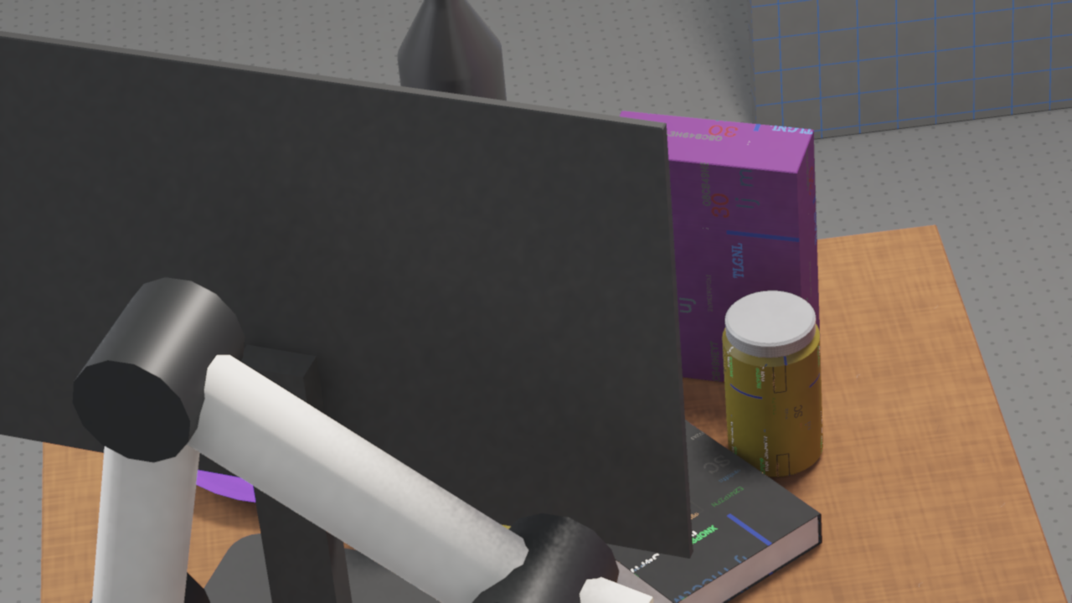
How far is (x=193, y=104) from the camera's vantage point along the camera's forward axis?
7.691 ft

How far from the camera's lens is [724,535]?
263.4 cm

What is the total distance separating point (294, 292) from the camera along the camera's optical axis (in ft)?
7.936

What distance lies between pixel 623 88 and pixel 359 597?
5.948ft

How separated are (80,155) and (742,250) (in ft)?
1.958

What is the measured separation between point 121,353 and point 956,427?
0.842 m

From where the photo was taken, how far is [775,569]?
2.644m

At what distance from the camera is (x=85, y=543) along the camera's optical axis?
107.67 inches

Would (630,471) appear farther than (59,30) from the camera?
No

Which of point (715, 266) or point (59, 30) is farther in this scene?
point (59, 30)

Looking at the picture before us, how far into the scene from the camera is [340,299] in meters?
2.407

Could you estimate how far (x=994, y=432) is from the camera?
9.056 feet

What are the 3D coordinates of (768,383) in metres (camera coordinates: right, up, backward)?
(0.183, -0.064, -2.670)

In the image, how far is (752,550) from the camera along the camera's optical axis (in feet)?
8.589

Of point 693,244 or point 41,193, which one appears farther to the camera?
point 693,244

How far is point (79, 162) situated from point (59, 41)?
10.0 centimetres

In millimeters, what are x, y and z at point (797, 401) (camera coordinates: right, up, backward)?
(207, -79, -2687)

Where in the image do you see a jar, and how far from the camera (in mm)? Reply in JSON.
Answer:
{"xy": [773, 383], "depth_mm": 2670}
